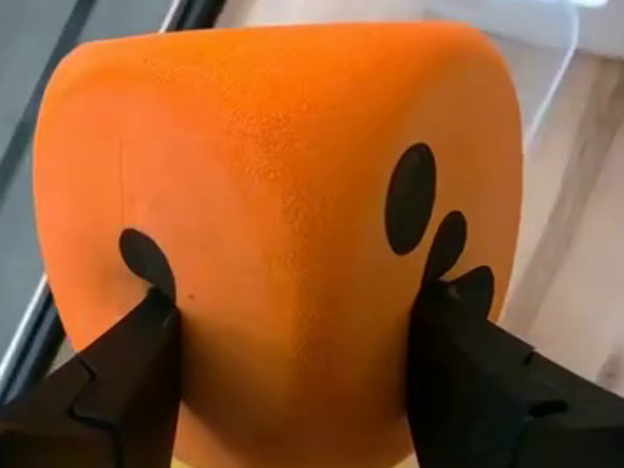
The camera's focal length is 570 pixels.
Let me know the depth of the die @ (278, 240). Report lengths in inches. 3.1 in.
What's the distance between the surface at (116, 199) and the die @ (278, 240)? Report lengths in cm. 3.0 cm.
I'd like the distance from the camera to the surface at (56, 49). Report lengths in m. 1.608 m.
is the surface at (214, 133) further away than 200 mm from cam No.
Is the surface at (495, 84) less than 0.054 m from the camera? No.
